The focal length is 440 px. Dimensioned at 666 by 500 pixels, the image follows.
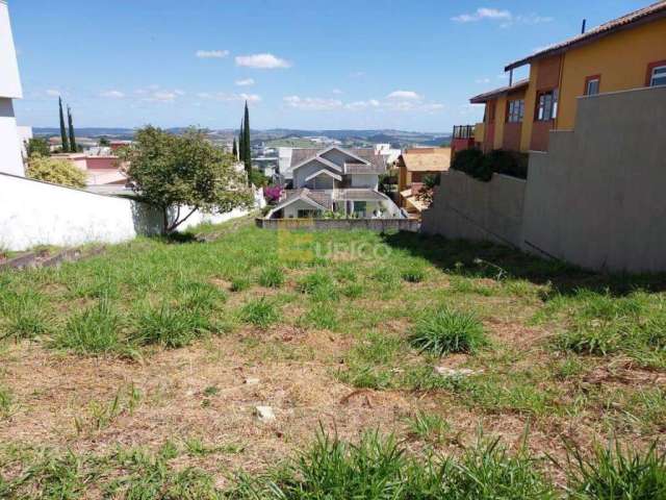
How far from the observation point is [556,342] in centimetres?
436

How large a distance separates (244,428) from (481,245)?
11.0m

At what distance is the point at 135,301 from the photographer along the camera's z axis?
557 cm

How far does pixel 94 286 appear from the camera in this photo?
603cm

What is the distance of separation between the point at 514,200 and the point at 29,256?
12255mm

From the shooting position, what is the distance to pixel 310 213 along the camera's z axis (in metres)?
34.5

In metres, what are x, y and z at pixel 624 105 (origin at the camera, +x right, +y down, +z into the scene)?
(4.93, -2.43, 7.39)

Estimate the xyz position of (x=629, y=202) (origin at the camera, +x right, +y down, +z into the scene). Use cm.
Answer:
(494, -79, 730)

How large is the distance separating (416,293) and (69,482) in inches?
207

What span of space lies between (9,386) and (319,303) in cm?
353

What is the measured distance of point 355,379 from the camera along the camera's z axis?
151 inches

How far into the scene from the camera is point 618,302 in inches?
199

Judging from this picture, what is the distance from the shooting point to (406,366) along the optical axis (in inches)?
163

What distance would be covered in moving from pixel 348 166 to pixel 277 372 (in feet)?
144

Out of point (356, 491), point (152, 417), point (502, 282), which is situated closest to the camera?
point (356, 491)

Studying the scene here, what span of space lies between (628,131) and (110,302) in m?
8.34

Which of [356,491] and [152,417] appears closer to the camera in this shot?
[356,491]

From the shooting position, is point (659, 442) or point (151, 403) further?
point (151, 403)

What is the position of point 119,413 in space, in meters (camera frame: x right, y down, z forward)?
(-1.57, 1.19, 3.21)

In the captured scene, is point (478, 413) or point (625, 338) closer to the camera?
point (478, 413)

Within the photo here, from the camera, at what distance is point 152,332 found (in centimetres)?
447

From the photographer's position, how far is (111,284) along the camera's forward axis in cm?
618

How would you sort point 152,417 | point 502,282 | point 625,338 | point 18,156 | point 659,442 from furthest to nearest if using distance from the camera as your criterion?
point 18,156
point 502,282
point 625,338
point 152,417
point 659,442
